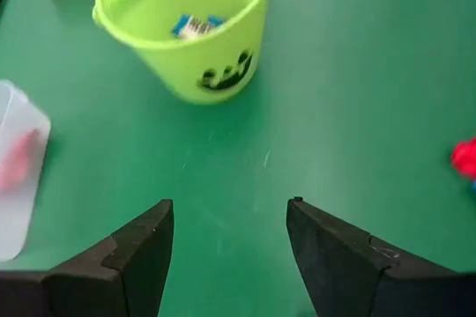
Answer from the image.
Prompt: gripper has to go right for the blue-and-white bar at [196, 25]?
Response: No

Prompt: what sideways move puts the gripper in line with the lime-green bucket at [184, 61]? Roughly is fine.
Response: Probably 27 millimetres to the left.

Prompt: The red bar at [11, 163]: nearer than 600 millimetres to the end effector's fingertips?
Response: Yes

Prompt: How far forward is the lime-green bucket at [184, 61], measured from the fingertips along where the gripper points? Roughly is fine.
Response: Close to 139 millimetres.

